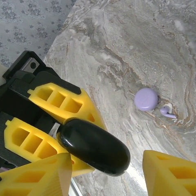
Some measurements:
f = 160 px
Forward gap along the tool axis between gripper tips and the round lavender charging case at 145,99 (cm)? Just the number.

22.3

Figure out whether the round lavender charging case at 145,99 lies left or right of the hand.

right

